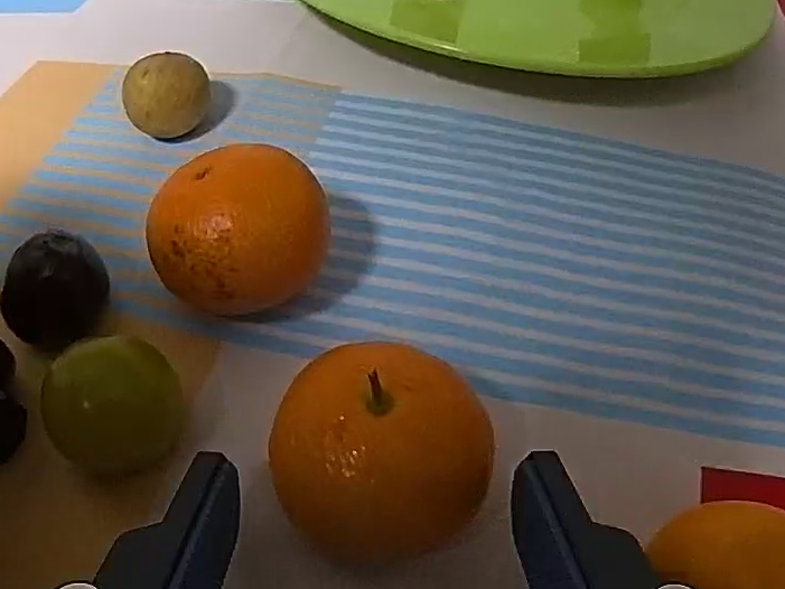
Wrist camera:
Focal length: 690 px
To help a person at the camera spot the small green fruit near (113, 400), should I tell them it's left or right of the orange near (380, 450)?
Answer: left
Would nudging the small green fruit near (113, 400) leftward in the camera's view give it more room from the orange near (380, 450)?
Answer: yes
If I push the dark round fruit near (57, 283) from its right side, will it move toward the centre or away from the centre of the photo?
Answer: away from the centre
